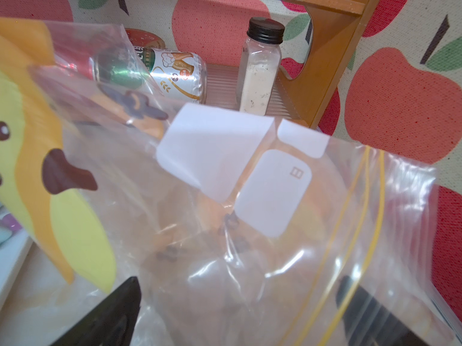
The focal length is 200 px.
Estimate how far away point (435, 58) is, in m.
0.245
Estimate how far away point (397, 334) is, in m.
0.064
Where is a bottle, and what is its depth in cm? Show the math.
Pixel: (262, 51)
Opposite edges: (240, 62), (277, 69)
Span in pixels = √((277 - 240)² + (69 - 62)²) = 38 px
Real span ≈ 4.8 cm
Depth = focal length · real span / span in pixels = 200 · 4.8 / 38 = 25.3 cm
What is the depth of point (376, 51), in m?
0.319
